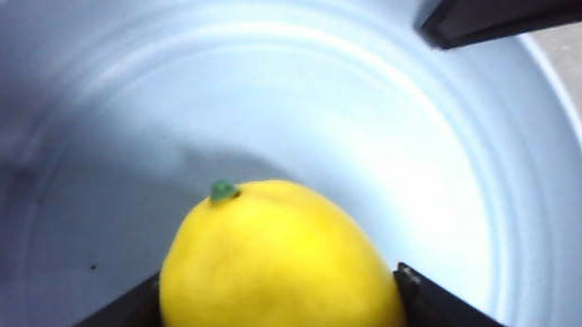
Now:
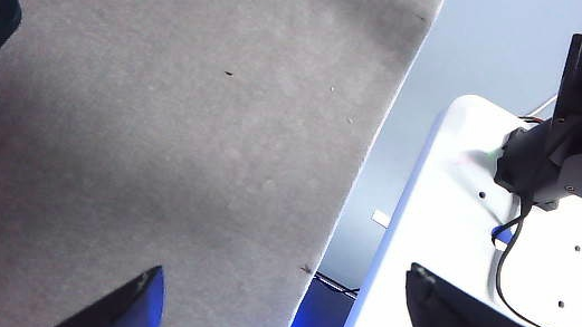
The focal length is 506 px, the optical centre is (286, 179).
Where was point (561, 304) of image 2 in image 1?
out of view
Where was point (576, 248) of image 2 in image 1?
out of view
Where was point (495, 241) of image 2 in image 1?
out of view
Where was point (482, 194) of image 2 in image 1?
out of view
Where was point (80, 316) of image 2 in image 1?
on the gripper
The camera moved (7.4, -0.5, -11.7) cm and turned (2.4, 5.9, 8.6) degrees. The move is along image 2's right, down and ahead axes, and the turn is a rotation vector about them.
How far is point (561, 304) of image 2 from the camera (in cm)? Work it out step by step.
Match in image 1: out of view, so can't triangulate
Estimated depth ≈ 40.4 cm
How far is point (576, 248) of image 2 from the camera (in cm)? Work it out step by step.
Match in image 1: out of view, so can't triangulate
Estimated depth ≈ 42.0 cm
